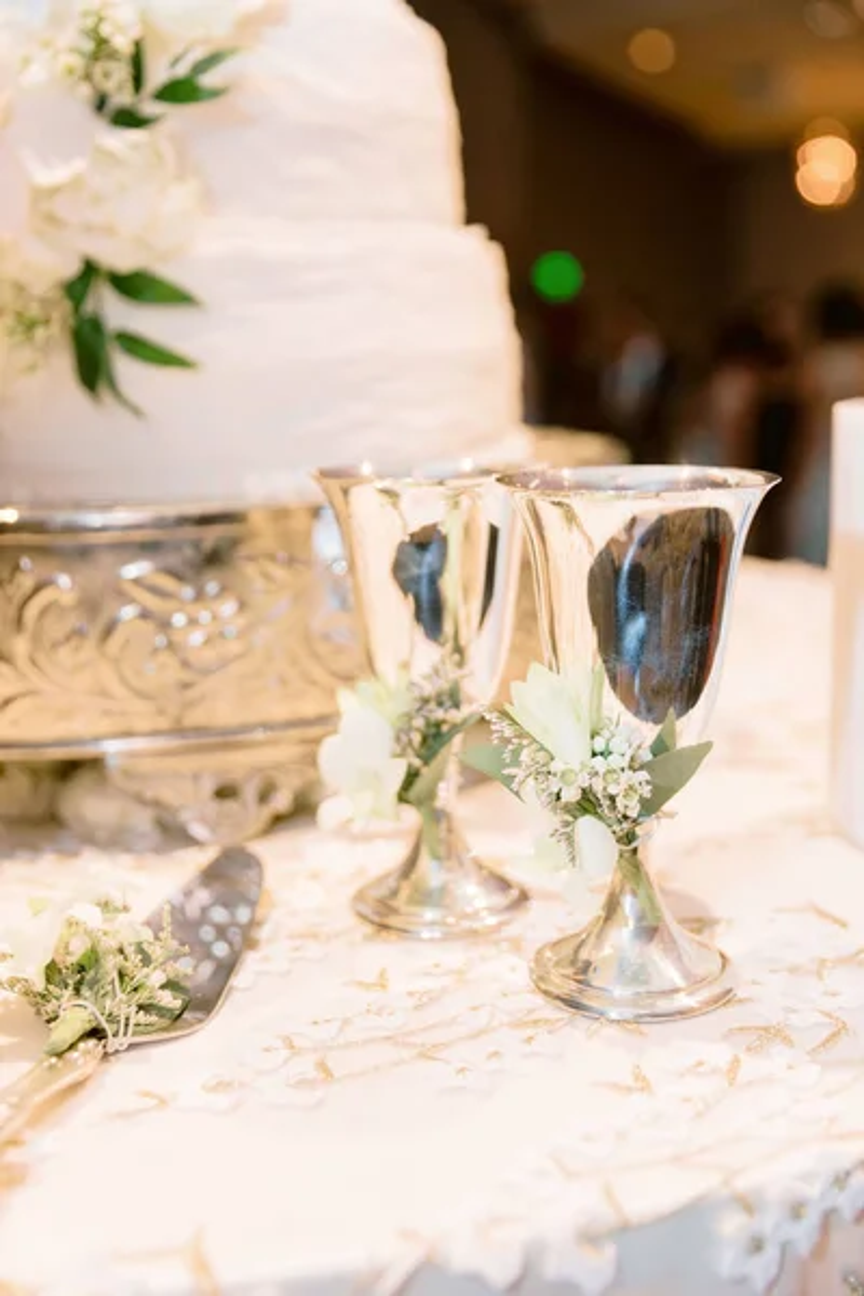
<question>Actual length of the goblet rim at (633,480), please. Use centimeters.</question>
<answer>8.6</answer>
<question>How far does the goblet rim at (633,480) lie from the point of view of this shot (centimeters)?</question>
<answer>68.4</answer>
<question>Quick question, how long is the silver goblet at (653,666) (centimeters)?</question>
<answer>16.6</answer>
